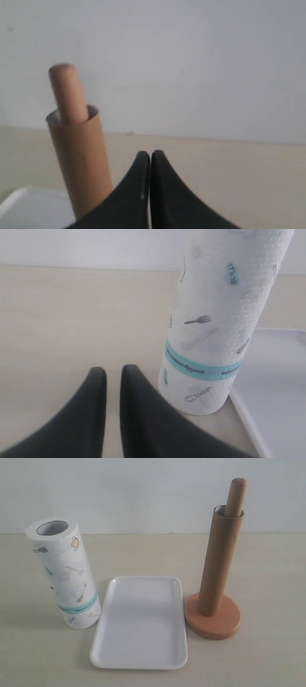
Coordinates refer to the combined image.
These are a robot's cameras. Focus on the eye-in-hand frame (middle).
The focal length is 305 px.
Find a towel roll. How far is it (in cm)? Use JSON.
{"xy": [223, 297], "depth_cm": 25.9}
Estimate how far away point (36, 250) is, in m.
0.65
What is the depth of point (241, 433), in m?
0.33
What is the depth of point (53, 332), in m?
0.46
